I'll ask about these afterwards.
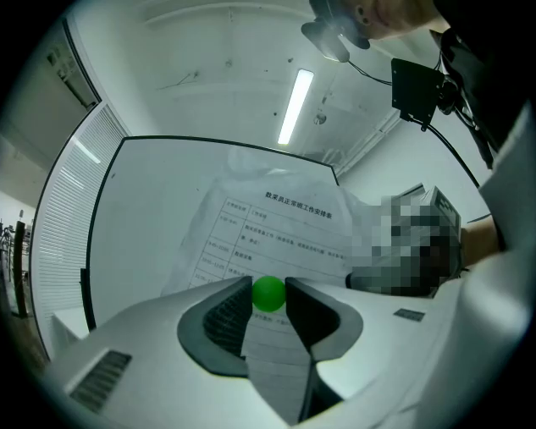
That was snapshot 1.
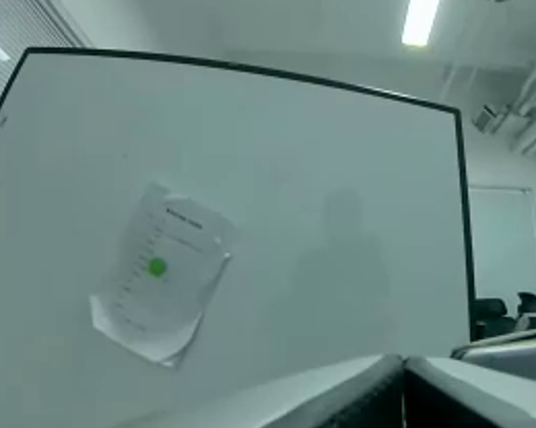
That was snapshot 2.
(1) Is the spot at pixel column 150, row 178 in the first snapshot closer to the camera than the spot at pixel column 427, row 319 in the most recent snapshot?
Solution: yep
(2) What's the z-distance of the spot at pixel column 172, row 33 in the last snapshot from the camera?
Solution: ~3.0 m
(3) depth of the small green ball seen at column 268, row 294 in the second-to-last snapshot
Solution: ~0.1 m
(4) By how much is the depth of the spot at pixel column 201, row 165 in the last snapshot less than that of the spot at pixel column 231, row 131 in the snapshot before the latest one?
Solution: 1.6 m
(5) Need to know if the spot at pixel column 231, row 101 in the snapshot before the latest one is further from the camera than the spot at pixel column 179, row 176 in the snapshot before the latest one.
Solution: yep
